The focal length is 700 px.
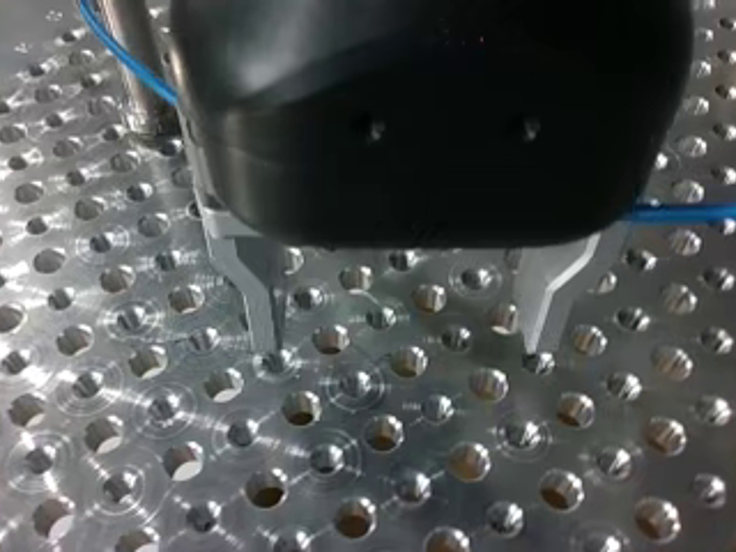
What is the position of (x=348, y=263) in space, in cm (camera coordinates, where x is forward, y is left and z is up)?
(18.8, 0.5, 0.3)

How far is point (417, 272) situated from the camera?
0.187 metres

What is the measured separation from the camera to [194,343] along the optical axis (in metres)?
0.173

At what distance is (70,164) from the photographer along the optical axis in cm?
21.1

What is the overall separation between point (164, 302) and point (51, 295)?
0.030 meters

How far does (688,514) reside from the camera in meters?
0.148

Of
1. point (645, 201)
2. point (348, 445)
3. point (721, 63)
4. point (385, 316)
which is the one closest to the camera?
point (348, 445)

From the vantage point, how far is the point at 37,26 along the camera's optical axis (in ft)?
0.832

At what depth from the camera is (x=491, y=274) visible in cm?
18.7

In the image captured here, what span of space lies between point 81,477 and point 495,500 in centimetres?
9.0

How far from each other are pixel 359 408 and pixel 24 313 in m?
0.090

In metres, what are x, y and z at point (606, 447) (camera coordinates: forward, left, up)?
(0.157, -0.053, -0.038)

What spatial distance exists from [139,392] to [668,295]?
0.447ft

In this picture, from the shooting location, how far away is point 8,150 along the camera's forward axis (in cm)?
21.5

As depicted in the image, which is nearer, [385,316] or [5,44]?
[385,316]

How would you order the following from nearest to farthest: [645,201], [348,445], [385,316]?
[348,445]
[385,316]
[645,201]

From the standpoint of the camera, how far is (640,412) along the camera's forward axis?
162 millimetres

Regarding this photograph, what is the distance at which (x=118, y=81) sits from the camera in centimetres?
23.5

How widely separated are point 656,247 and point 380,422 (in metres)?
0.092

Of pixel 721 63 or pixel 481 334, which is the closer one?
pixel 481 334

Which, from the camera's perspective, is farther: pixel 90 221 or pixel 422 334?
pixel 90 221

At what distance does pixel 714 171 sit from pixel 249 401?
0.153m

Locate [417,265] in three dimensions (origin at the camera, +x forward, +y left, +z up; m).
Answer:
(0.188, -0.013, 0.003)
